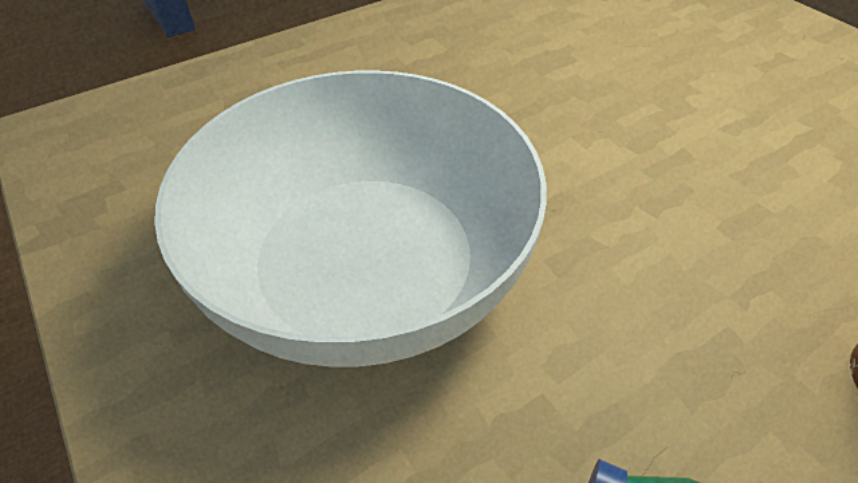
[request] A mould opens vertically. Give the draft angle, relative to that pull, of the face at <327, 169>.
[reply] ~49°
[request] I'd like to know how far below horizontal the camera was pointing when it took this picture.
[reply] ~49°
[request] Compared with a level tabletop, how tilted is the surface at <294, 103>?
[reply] ~82°
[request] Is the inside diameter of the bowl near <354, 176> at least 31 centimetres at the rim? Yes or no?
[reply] no
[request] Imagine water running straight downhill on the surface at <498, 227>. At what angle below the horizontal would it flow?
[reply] ~48°
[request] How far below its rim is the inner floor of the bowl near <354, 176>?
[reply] ~7 centimetres
